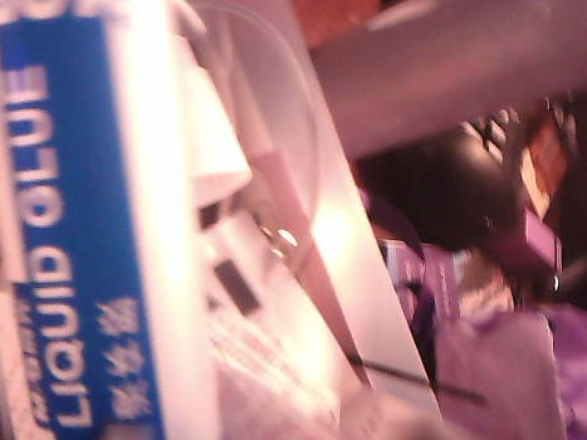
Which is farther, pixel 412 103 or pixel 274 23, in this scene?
pixel 412 103

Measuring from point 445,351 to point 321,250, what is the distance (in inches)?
5.64

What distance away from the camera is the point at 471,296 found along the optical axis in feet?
1.283

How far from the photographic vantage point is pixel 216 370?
5.83 inches

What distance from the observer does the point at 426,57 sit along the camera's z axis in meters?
0.242

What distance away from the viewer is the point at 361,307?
0.192 meters

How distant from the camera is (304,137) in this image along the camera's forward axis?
182mm

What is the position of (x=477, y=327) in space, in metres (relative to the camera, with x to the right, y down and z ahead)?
(0.096, 0.056, 0.297)

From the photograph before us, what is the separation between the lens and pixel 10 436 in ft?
0.375

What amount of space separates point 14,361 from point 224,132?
0.080 metres

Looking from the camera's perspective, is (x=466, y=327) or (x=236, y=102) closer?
(x=236, y=102)

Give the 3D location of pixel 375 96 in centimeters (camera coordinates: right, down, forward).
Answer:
(3.8, -5.8, 26.3)

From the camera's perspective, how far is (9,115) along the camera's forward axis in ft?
0.325

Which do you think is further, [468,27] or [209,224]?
[468,27]

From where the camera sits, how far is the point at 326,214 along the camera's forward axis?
18.5 cm

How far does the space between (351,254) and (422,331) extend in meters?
0.144

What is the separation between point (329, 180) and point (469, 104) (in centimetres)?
9.7

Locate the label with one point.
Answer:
[76,243]
